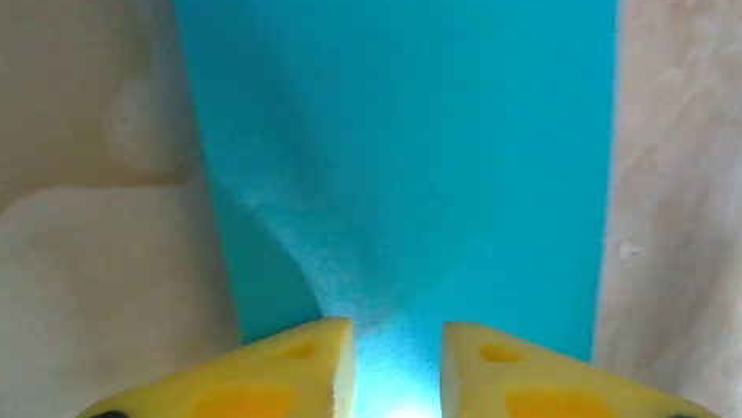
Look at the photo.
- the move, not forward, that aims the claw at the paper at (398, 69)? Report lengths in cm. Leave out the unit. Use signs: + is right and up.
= (+0.0, +3.9)
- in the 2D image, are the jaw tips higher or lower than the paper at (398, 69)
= lower
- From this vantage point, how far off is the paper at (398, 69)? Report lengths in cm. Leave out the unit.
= 9.2
